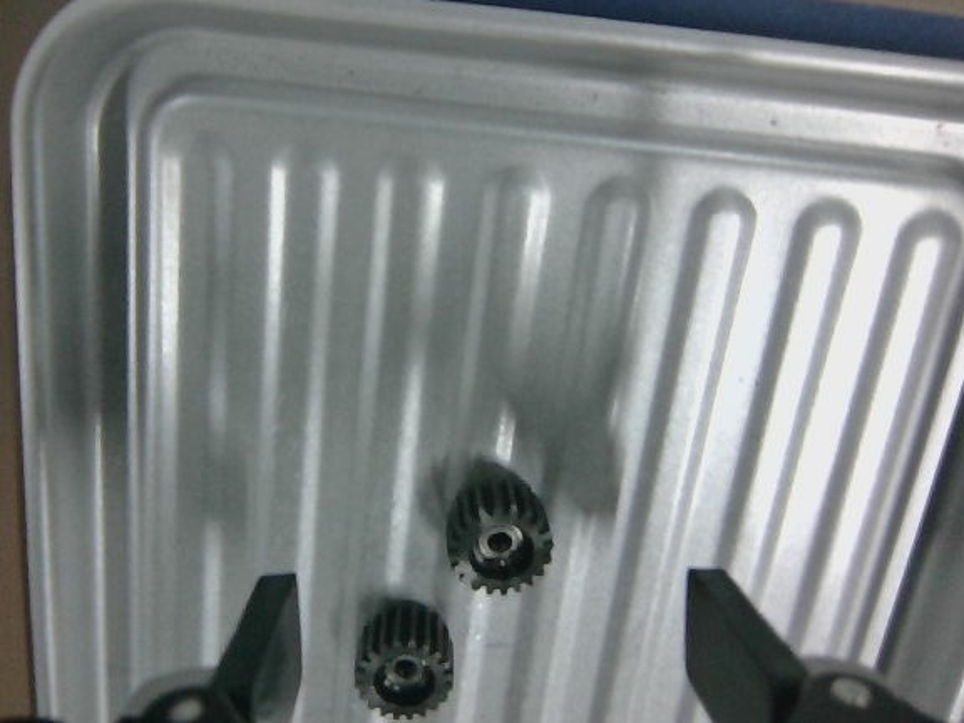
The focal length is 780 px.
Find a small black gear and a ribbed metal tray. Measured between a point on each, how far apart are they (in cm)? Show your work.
Small black gear: pixel (404, 668), depth ≈ 17.1 cm
Ribbed metal tray: pixel (352, 246), depth ≈ 15.2 cm
Difference across the image ≈ 9.1 cm
Depth difference = 17.1 - 15.2 = 1.9 cm
Distance = √(difference across the image² + depth difference²) = √(9.1² + 1.9²) = 9.3 cm
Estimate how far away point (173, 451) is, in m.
0.164
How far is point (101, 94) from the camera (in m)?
0.142
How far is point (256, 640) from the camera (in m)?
0.124
